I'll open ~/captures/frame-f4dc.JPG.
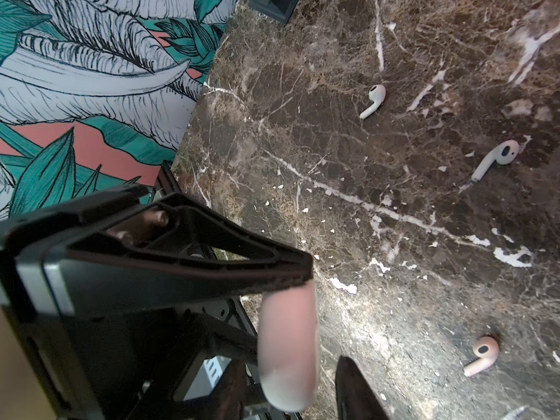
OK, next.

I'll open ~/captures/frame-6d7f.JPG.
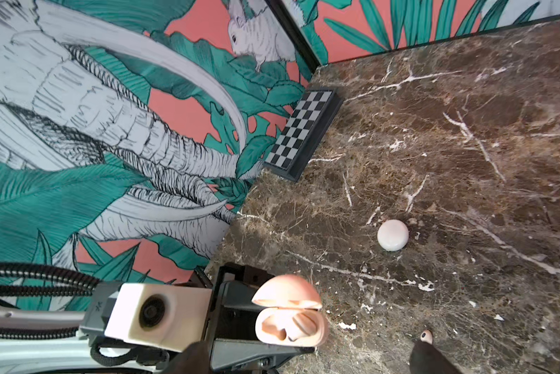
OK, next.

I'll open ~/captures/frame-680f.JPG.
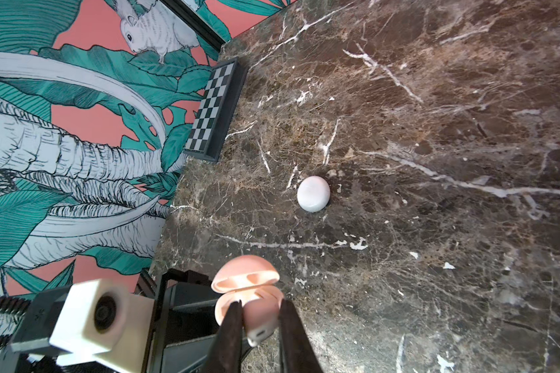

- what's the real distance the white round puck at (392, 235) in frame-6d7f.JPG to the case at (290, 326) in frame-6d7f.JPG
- 11.0 inches
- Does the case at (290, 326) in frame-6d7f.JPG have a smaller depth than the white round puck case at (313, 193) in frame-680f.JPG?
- yes
